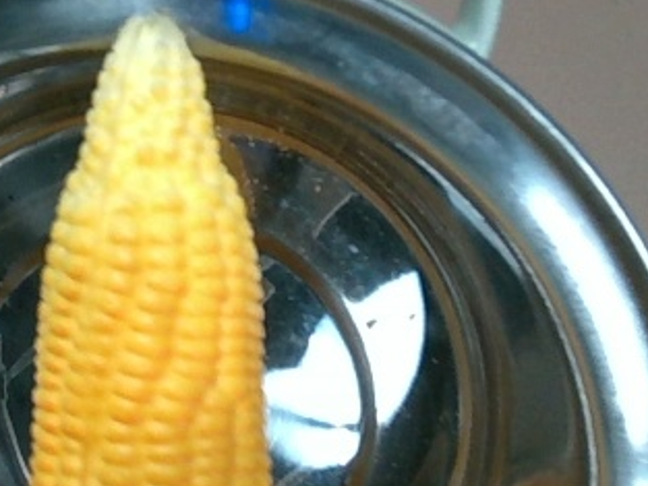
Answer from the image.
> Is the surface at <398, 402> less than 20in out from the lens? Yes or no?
Yes
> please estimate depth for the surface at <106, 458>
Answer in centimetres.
14.0cm
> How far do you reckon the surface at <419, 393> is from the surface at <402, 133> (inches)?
4.1in
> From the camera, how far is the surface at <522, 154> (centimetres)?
16.5cm
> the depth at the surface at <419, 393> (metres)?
0.246m
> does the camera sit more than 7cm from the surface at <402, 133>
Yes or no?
Yes
